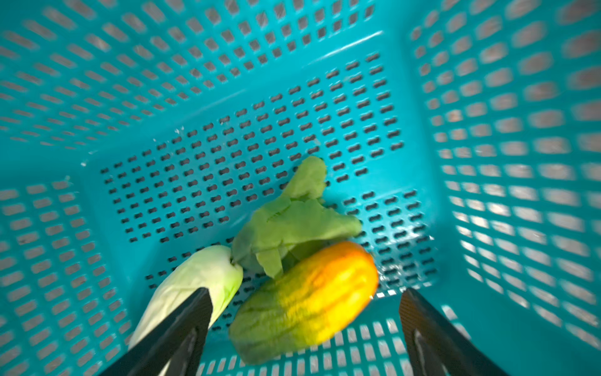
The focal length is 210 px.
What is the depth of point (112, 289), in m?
0.185
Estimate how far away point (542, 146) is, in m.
0.093
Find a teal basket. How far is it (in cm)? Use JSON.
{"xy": [423, 97], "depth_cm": 14.7}
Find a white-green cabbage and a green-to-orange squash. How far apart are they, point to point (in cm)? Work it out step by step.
White-green cabbage: pixel (201, 276), depth ≈ 14.8 cm
Green-to-orange squash: pixel (309, 299), depth ≈ 13.6 cm
Offset across the image ≈ 7.7 cm
Depth offset = 14.8 - 13.6 = 1.2 cm
Total distance = √(offset across the image² + depth offset²) = √(7.7² + 1.2²) = 7.8 cm
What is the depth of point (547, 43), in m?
0.082
